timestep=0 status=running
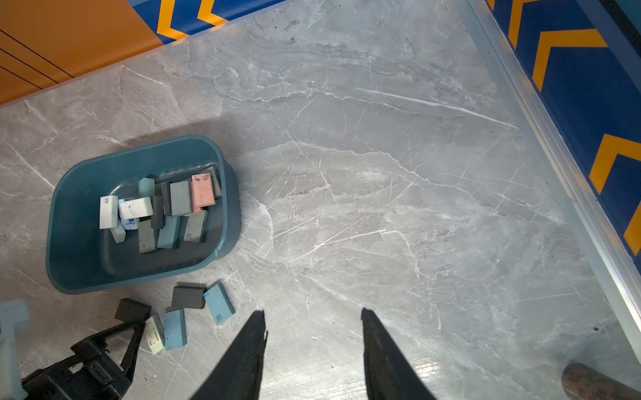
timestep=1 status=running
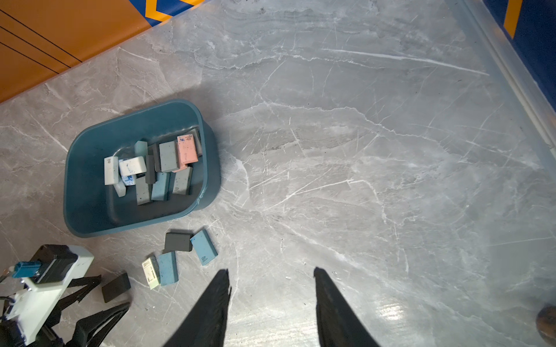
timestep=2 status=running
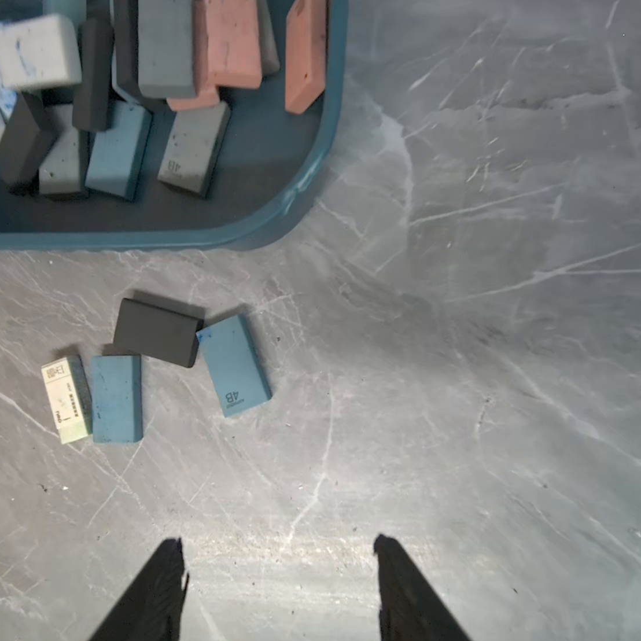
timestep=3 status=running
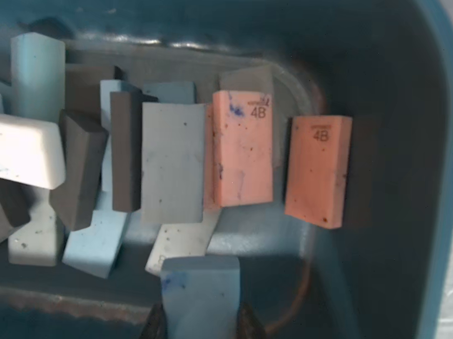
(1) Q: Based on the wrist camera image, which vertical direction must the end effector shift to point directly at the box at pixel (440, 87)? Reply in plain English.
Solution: Go up.
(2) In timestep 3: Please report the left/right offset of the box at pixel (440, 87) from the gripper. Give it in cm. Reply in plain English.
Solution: It comes to 6.2 centimetres to the right.
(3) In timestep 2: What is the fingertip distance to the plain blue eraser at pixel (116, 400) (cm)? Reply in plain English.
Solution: Roughly 14.5 centimetres.
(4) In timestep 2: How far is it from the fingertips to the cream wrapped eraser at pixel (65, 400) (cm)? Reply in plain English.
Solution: 16.6 centimetres away.
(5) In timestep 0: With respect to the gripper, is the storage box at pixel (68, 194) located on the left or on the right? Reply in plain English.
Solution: That's left.
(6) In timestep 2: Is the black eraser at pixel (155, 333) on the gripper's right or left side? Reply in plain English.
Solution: Left, judging by the image.
